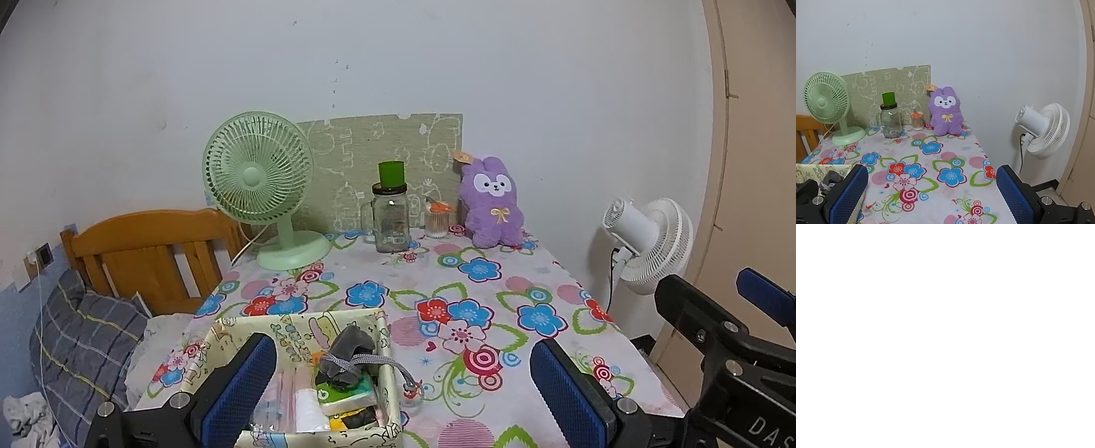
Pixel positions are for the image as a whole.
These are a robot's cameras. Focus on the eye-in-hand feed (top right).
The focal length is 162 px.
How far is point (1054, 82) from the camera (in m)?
0.74
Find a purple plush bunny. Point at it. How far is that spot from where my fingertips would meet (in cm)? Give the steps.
Where the fingertips would meet: at (933, 165), depth ≈ 12.9 cm
Purple plush bunny: at (946, 112), depth ≈ 65.3 cm
Ahead = object depth - fingertip depth = 65.3 - 12.9 = 52.4 cm
Right of the fingertips ≈ 5.8 cm
Down from the fingertips ≈ -7.2 cm
Distance = √(ahead² + right² + down²) = √(52.4² + 5.8² + (-7.2)²) = 53.2 cm
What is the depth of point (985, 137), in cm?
84.4
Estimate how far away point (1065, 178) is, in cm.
92.0
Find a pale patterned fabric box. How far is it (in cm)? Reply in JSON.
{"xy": [801, 172], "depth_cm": 31.7}
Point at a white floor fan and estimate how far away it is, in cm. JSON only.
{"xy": [1042, 129], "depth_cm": 61.9}
